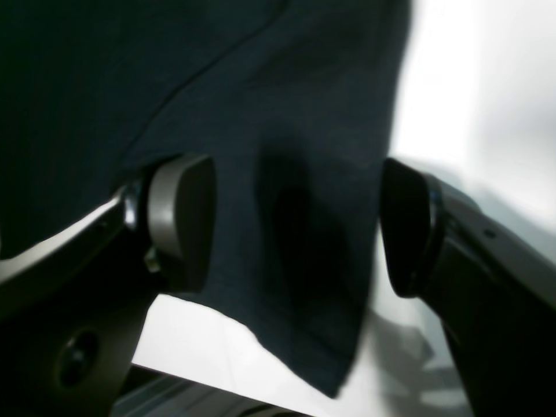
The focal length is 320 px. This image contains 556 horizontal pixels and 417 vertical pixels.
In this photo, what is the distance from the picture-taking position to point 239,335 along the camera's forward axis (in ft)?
0.576

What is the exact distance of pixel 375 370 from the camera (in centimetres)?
13.7

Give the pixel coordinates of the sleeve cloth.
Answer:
(248,116)

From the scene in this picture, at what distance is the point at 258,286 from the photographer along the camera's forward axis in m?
0.154

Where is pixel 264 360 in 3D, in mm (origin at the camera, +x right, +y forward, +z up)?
(-7, 166, -80)

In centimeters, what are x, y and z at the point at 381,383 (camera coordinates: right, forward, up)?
(4.6, 13.6, -7.7)

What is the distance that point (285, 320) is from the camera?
0.159 metres

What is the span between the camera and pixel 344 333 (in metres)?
0.144

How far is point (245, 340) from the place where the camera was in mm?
173

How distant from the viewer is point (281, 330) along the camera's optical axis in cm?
16.0

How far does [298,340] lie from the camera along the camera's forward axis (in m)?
0.155
